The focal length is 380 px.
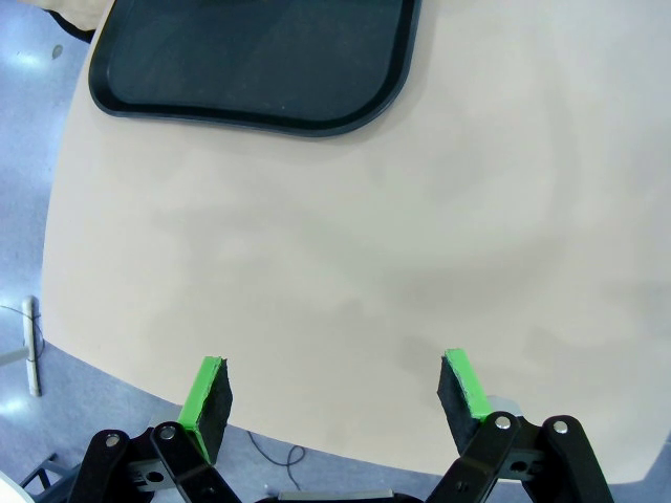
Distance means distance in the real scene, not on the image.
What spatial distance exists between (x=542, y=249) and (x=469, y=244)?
5.1cm

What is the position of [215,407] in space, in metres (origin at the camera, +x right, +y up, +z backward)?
(-0.039, -0.049, -0.114)

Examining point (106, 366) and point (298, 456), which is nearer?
point (106, 366)

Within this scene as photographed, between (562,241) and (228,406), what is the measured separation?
8.67 inches

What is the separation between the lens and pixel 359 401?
24.3 cm

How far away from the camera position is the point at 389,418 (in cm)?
24.0

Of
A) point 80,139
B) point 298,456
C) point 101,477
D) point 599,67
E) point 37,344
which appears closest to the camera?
point 101,477

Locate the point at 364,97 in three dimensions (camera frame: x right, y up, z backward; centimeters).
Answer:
(1.9, 10.4, -23.2)

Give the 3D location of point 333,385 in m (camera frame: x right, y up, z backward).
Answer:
(-0.001, -0.085, -0.244)

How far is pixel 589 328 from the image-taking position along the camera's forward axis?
21.9 cm

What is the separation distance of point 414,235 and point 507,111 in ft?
0.35

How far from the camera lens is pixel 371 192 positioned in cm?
23.6

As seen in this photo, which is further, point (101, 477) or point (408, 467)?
point (408, 467)

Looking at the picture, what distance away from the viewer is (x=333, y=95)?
0.768ft

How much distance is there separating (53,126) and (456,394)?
174.8cm

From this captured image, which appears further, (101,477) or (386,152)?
(386,152)

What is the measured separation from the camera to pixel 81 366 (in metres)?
1.24

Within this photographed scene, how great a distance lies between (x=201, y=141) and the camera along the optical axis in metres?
0.25

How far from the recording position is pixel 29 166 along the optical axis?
124.6cm

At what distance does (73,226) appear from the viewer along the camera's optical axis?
270 millimetres

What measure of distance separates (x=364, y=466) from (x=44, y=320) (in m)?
1.05

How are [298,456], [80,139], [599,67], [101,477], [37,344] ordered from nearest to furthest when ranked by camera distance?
[101,477] < [599,67] < [80,139] < [298,456] < [37,344]

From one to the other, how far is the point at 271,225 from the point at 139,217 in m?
0.11
